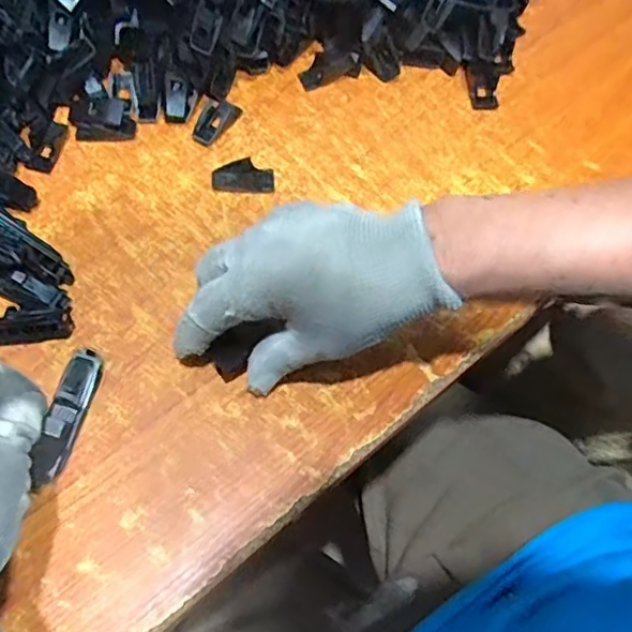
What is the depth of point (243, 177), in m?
0.396
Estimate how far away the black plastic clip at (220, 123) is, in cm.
42.3
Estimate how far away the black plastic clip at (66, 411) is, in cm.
32.9
